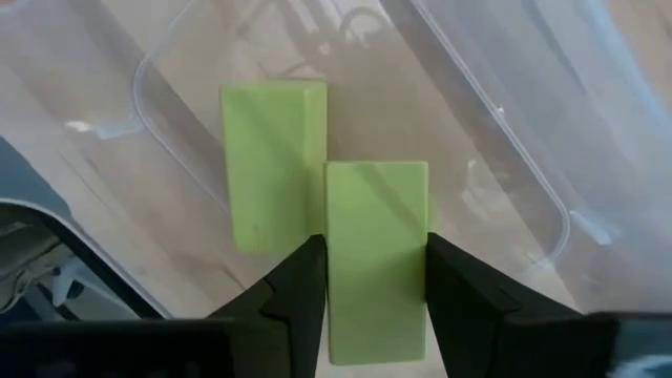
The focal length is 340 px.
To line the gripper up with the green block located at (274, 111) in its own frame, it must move 4.1 centimeters up.
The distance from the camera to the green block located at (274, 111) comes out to 10.9 centimeters.
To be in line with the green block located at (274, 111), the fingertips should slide 3.2 centimeters left.
